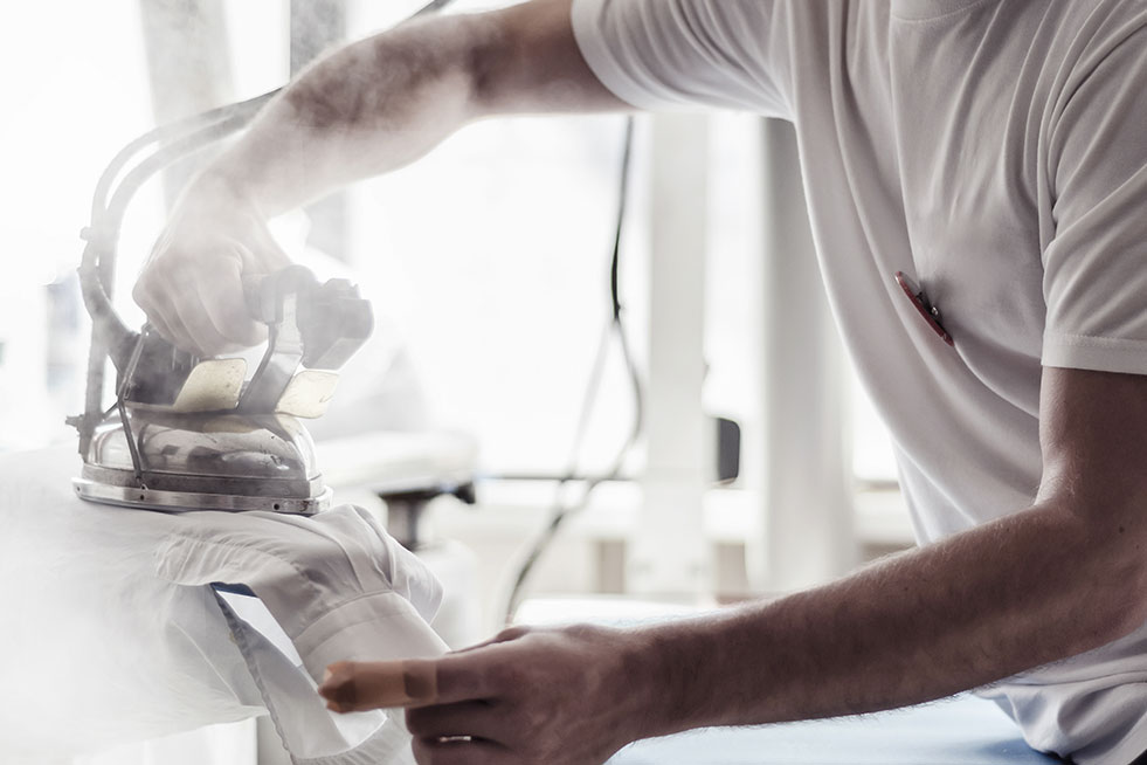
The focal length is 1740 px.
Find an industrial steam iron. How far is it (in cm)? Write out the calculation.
Position in the image: (208, 399)
Endpoints: (177, 125), (226, 508)
Apparent size = sqrt((226 - 177)^2 + (508 - 125)^2) = 386 px
Actual size ≈ 29.0 cm
Distance = focal length * actual size / apparent size = 1740 * 29.0 / 386 = 130.7 cm
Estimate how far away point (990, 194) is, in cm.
155.2
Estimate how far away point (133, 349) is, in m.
1.312
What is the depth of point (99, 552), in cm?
130.7
